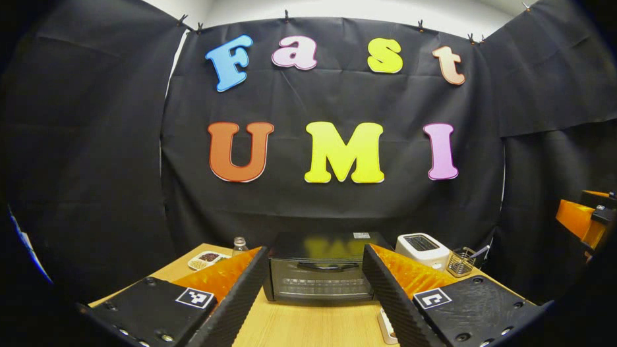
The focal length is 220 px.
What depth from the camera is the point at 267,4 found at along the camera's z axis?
0.862 m

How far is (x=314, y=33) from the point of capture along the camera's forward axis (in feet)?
2.765

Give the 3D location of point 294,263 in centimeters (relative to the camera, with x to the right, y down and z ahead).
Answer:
(-3.2, 22.3, 41.9)

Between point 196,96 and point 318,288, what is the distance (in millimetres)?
983

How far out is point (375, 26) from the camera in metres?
0.824

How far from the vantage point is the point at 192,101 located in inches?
32.47

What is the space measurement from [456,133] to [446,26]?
86.1 centimetres

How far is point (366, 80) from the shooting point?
83.9cm

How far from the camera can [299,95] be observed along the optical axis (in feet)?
2.802

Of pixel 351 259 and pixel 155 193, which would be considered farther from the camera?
pixel 155 193

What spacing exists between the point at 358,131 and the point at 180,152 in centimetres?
79.2

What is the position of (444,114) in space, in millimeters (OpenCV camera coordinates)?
(621, -297, 780)

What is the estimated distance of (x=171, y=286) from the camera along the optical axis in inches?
2.73

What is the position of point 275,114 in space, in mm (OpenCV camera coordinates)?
(-141, -282, 859)

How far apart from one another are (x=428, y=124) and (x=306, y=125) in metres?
0.534

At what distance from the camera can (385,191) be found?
0.803m

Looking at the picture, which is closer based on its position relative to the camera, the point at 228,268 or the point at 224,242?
the point at 228,268

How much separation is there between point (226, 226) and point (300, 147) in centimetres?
50.5

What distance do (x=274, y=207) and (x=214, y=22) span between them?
126.9 cm

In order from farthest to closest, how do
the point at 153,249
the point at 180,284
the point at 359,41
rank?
the point at 359,41 > the point at 153,249 > the point at 180,284

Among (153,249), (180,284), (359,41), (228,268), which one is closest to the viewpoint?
(180,284)

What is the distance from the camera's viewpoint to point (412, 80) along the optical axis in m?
0.816

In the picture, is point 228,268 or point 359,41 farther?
point 359,41
